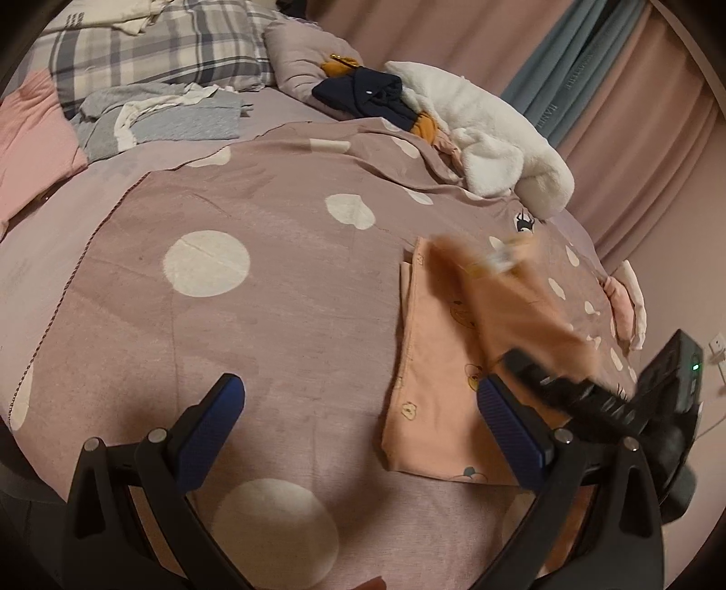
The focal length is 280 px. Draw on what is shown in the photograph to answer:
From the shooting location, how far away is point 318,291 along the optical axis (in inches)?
8.30

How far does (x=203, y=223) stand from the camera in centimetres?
19.6

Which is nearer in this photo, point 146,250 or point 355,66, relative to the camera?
point 146,250

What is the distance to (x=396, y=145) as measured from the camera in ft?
1.490

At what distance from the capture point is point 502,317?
0.649ft

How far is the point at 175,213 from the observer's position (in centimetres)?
18.7

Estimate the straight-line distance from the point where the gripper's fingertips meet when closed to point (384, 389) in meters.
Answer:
0.061

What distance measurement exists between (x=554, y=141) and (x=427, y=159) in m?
1.045

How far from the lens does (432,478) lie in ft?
0.490

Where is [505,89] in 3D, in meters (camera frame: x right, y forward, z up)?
(0.672, 0.921, 0.989)

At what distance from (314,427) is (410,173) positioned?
44.2cm

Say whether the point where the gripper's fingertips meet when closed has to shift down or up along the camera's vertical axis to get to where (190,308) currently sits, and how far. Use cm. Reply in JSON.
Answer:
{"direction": "up", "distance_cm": 2.7}

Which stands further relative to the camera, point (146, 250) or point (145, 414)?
point (146, 250)

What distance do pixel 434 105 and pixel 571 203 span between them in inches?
43.90

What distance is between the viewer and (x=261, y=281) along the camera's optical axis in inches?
7.50

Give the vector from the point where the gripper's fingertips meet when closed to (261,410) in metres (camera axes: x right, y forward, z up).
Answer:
(-0.055, 0.005, -0.027)

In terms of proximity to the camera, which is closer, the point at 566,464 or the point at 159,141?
the point at 566,464

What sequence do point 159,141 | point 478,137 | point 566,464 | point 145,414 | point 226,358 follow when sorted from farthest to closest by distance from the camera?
point 478,137, point 159,141, point 226,358, point 145,414, point 566,464

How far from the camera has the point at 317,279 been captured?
219 mm

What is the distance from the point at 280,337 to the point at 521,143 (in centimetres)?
66.6

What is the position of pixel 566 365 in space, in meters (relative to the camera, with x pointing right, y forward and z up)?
(0.135, 0.146, -0.046)

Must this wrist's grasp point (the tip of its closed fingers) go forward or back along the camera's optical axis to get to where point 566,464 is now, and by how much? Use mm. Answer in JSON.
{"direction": "back", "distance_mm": 82}

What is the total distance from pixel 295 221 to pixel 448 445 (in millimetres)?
225

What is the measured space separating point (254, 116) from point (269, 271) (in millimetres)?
386

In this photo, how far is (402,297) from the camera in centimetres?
25.2

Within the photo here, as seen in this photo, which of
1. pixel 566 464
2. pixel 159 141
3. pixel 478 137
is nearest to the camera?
pixel 566 464

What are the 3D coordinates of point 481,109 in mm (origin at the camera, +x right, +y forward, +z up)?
(278, 507, 443)
